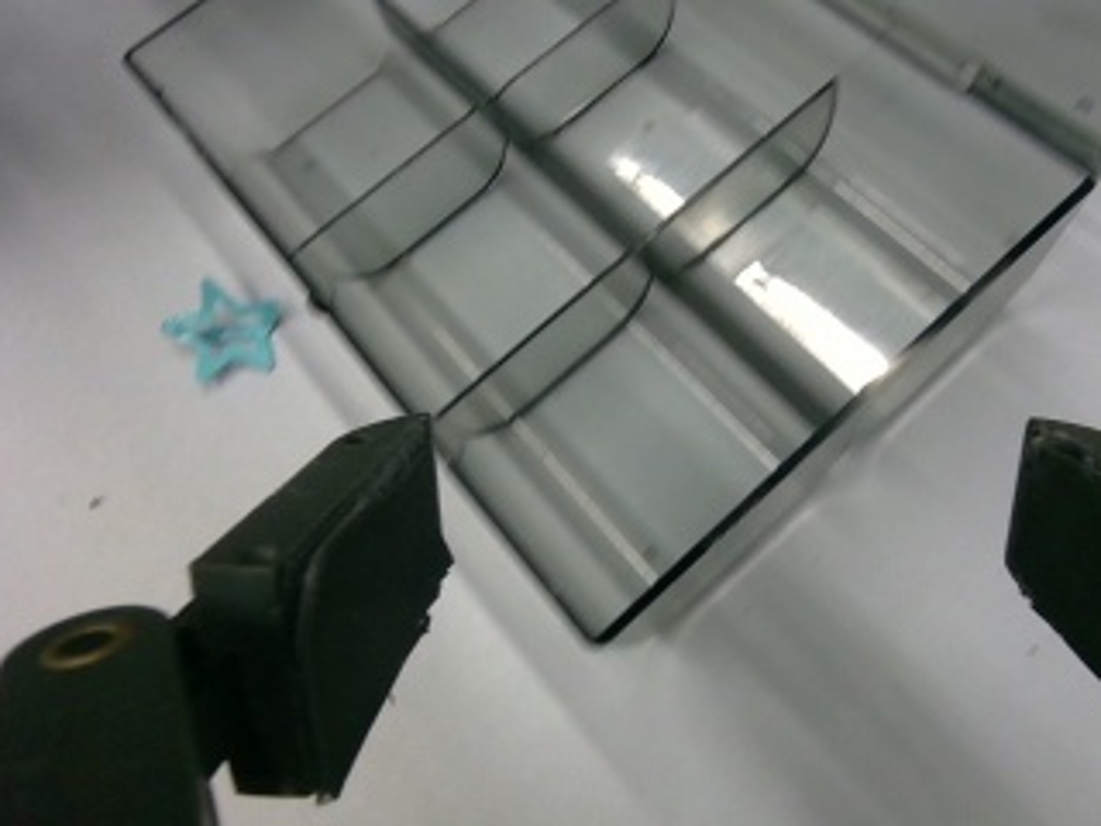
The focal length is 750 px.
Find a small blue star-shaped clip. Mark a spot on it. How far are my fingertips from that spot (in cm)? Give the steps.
Where the fingertips would meet: pixel (721, 455), depth: about 11.2 cm
Small blue star-shaped clip: pixel (225, 332), depth: about 19.8 cm
Forward = object depth - fingertip depth = 19.8 - 11.2 = 8.6 cm
Right of the fingertips: about -12.5 cm
Down from the fingertips: about -2.8 cm
Straight-line distance = sqrt(forward^2 + right^2 + down^2) = sqrt(8.6^2 + (-12.5)^2 + (-2.8)^2) = 15.4 cm
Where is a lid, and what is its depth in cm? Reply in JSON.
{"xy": [1092, 67], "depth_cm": 19.3}
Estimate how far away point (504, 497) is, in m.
0.176
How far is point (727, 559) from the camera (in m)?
0.163
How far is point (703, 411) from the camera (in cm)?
17.6
